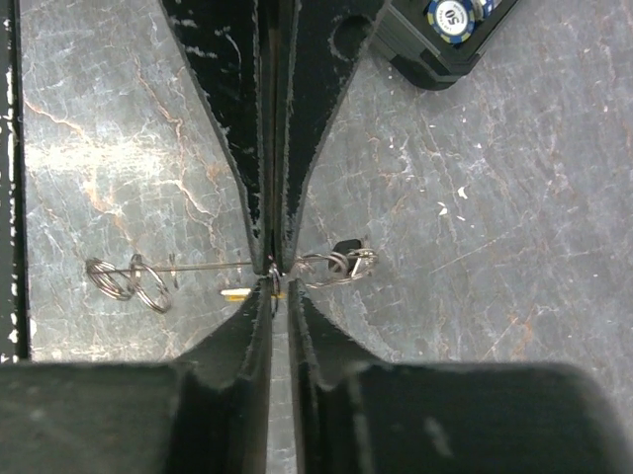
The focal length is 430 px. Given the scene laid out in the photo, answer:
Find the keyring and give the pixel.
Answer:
(194,266)

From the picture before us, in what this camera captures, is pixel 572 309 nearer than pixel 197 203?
No

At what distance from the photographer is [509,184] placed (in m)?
0.397

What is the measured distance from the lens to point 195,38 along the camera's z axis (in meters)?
0.081

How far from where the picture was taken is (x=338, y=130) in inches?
14.06

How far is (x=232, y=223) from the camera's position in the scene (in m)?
0.330

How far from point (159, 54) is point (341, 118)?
0.153 m

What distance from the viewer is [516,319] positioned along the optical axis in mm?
390

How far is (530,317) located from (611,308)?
0.289ft

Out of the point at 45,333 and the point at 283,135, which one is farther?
the point at 45,333

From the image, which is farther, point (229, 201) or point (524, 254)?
point (524, 254)

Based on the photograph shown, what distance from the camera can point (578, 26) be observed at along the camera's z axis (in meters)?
0.428

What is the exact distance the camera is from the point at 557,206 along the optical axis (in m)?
0.408

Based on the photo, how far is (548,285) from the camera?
401 millimetres

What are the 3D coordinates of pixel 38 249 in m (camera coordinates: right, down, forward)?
(-0.200, 0.009, 0.292)

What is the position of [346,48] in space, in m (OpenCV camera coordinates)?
(0.006, -0.039, 0.088)

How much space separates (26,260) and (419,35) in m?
0.328

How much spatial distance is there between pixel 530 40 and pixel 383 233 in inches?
9.30
